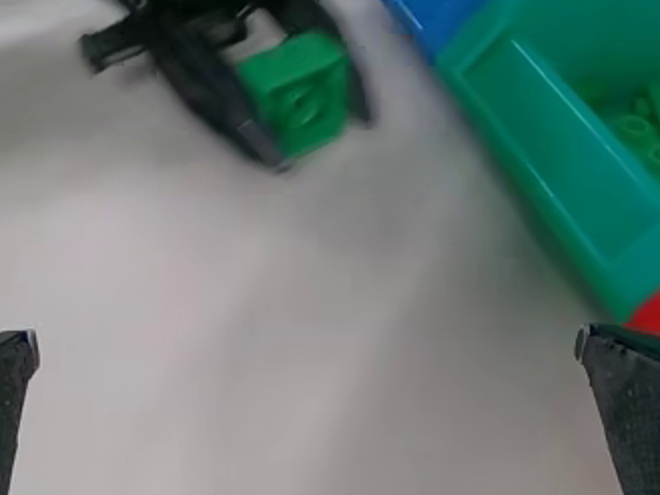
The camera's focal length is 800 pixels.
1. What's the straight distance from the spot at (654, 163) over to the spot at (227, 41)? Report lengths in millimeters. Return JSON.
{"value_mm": 162}
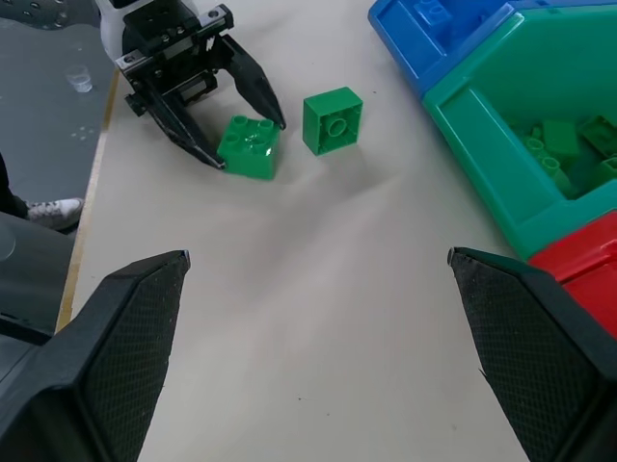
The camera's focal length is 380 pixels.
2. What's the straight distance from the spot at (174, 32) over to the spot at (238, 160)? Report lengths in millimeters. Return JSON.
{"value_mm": 85}
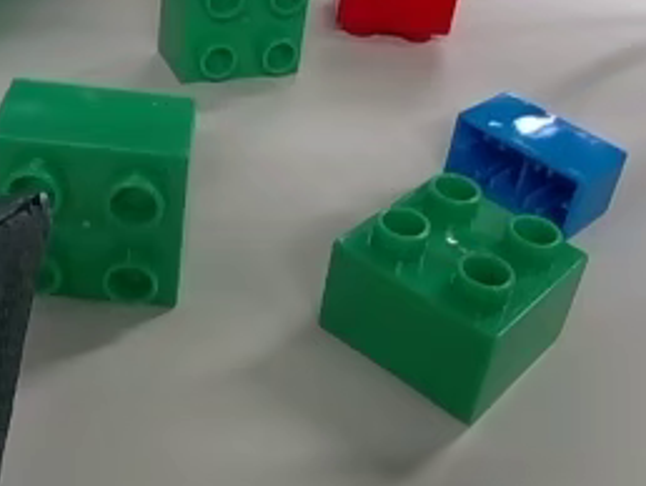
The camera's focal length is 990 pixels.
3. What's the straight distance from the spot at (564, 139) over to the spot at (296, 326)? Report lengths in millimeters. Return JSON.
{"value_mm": 75}
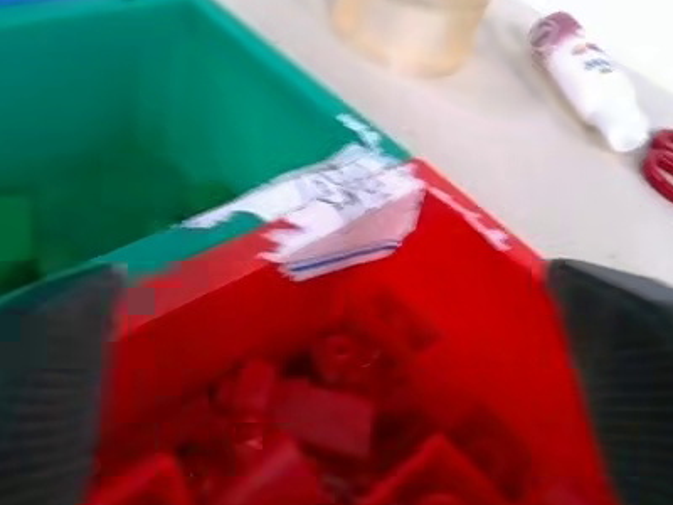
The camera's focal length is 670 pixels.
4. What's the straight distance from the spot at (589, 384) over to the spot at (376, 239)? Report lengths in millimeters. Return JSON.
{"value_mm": 131}
